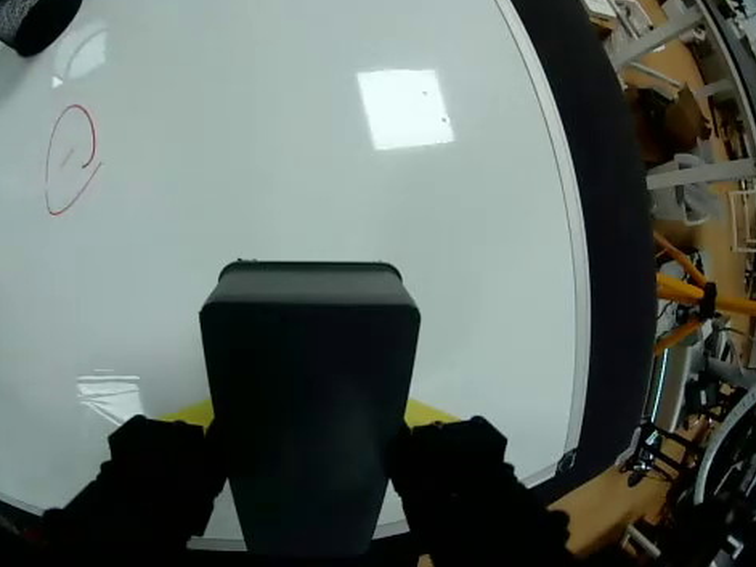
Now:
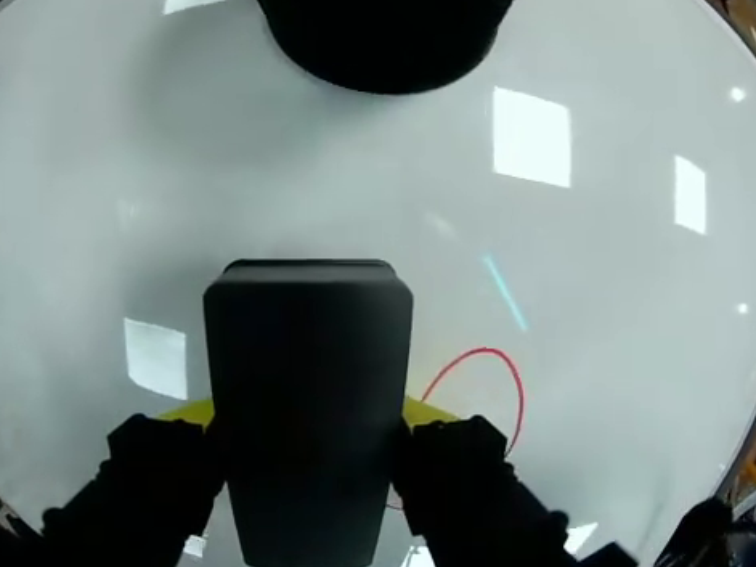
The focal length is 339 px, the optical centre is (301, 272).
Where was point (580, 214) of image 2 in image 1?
[104, 41]
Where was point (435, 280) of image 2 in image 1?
[50, 95]
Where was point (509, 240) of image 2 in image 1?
[73, 68]
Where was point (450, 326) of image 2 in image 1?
[55, 107]
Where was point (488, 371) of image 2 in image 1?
[71, 115]
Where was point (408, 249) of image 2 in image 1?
[43, 92]
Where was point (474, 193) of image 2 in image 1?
[62, 63]
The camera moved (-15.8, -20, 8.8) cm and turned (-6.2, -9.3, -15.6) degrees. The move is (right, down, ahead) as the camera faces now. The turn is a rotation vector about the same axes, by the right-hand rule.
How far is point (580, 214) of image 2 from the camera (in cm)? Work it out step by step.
Match in image 1: (104, 41)
Lens distortion: too large to triangulate
Depth by eye ≈ 8.3 cm
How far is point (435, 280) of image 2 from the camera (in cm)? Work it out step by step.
Match in image 1: (50, 95)
Lens distortion: too large to triangulate
Depth by eye ≈ 9.8 cm
